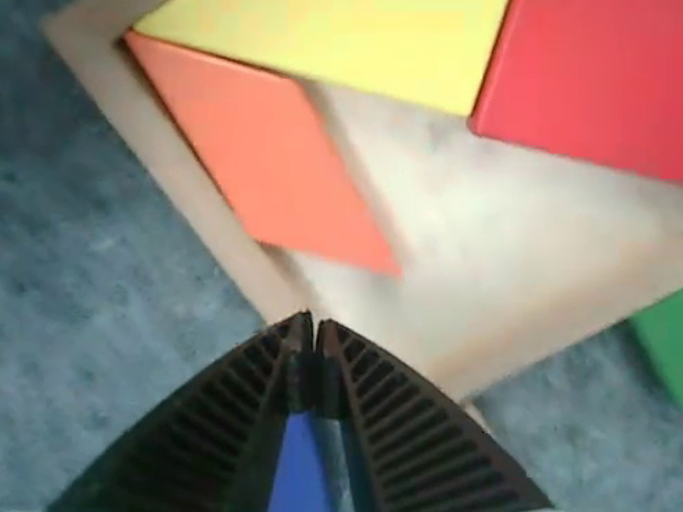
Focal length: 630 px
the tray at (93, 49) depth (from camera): 12.7 centimetres
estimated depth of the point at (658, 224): 14.9 centimetres
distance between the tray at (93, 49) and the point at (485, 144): 8.6 centimetres
